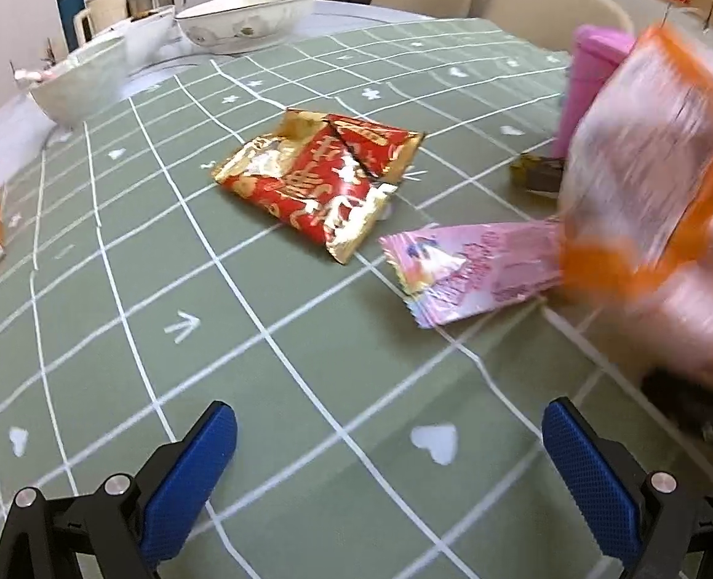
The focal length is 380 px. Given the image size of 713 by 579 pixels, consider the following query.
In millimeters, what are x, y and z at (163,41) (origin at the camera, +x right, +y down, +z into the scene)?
(-259, -323, 367)

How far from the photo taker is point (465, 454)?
0.105 meters

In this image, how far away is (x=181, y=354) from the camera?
0.420 ft

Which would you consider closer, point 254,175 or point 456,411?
point 456,411

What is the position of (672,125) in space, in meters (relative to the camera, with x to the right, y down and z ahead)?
(0.093, -0.051, 0.075)

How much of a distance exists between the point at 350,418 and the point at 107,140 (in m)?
0.289

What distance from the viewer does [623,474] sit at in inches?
2.41

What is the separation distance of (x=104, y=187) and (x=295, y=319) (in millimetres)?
172

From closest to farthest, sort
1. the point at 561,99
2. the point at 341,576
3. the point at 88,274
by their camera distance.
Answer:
the point at 341,576, the point at 88,274, the point at 561,99

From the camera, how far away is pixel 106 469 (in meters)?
0.100

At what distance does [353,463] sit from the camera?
10.4 centimetres

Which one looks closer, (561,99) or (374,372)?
(374,372)

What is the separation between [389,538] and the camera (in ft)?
0.296

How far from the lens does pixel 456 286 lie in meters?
0.124

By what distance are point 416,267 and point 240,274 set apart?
73 millimetres

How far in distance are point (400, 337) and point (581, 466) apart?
74 mm

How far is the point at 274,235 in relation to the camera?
6.41 inches

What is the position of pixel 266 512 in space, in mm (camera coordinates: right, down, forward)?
(-28, 65, 95)

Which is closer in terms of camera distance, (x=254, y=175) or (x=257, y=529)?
(x=257, y=529)

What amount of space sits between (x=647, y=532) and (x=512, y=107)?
291mm

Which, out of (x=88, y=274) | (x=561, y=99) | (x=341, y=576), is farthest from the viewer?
(x=561, y=99)

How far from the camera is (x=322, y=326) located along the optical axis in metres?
0.134

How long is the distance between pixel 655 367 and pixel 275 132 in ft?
0.697
